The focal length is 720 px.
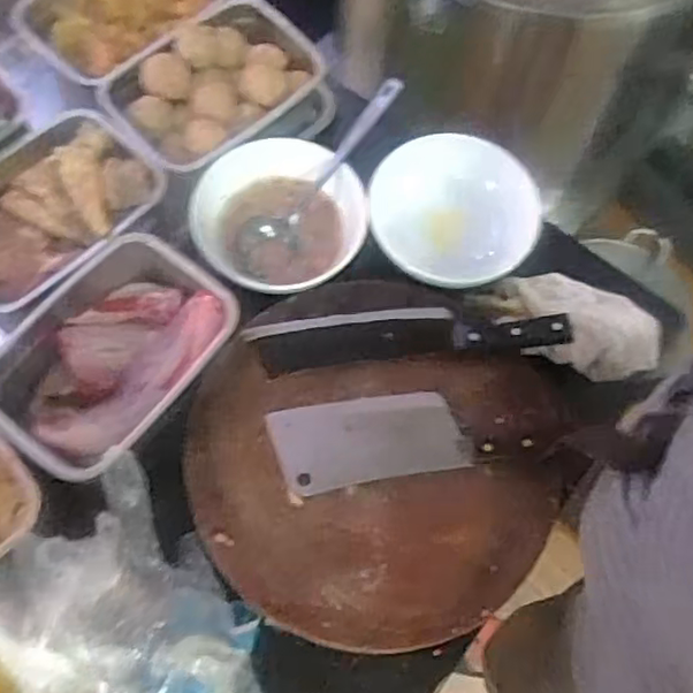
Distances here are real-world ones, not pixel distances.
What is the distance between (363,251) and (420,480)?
24.0cm

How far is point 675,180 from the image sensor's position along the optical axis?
138.0 centimetres

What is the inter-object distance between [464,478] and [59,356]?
0.384 metres

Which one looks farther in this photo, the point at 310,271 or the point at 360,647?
the point at 310,271

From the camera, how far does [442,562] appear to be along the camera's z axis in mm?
632

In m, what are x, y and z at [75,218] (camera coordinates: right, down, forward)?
(-0.246, -0.116, 0.654)

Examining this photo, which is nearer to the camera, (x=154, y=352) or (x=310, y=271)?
(x=154, y=352)

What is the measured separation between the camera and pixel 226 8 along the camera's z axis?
736 millimetres

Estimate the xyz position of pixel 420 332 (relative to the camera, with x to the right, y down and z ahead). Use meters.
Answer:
(0.071, -0.014, 0.692)

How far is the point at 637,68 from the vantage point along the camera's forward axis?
914 millimetres

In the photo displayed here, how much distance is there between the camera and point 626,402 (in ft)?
2.180

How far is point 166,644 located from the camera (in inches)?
21.99

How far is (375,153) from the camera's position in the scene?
0.730 meters

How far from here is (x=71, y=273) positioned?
25.72 inches

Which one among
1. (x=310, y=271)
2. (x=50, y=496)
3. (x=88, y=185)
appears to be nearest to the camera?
(x=50, y=496)

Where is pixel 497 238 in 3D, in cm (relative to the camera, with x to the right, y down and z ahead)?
(14.9, -10.6, 71.0)

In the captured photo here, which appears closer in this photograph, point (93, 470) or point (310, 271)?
point (93, 470)

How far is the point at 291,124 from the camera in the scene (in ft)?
2.521

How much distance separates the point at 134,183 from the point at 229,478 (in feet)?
0.933

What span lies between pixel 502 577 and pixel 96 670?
334 mm

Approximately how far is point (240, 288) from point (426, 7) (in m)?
0.393

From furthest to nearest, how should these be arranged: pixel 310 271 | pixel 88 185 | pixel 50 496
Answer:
pixel 310 271
pixel 88 185
pixel 50 496

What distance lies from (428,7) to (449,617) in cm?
63.9
